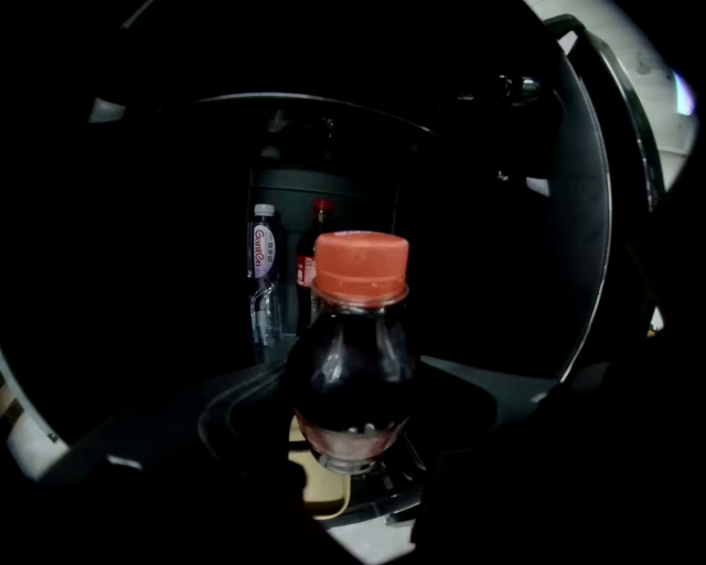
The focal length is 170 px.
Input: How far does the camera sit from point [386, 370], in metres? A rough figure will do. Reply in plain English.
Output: Point [386, 370] sits about 0.08 m away.
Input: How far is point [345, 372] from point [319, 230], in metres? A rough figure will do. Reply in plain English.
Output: I get 0.19 m.
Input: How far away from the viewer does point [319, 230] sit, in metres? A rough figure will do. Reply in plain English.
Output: Its depth is about 0.23 m.
